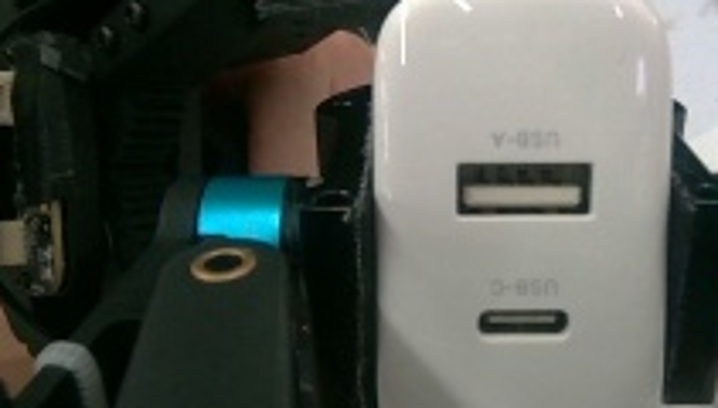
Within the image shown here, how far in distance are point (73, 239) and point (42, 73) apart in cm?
3.0

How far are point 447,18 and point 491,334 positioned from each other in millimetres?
35

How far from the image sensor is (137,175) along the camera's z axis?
145mm

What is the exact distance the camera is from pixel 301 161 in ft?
0.530

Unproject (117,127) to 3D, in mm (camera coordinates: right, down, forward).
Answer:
(-44, -14, 140)

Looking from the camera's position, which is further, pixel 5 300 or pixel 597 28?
pixel 5 300

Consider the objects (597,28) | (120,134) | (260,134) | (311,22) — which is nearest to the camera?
(597,28)

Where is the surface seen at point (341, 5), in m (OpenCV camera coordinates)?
(-0.002, -0.026, 0.096)

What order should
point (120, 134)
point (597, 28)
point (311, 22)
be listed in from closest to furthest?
1. point (597, 28)
2. point (311, 22)
3. point (120, 134)

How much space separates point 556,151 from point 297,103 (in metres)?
0.090

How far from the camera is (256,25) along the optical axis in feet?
0.382

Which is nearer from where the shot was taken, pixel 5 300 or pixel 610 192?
pixel 610 192

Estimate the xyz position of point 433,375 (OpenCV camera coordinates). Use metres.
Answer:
(0.009, 0.019, 0.083)

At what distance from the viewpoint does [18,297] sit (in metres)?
0.149

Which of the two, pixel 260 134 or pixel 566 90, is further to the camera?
pixel 260 134

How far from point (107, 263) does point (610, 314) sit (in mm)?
97

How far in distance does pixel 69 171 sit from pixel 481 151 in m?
0.086

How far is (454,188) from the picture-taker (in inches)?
3.18

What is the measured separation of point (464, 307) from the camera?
8.2 centimetres

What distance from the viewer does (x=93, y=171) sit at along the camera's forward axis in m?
0.141

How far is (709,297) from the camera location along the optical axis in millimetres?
83

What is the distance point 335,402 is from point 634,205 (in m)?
0.042

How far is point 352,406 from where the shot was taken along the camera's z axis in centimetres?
8.8
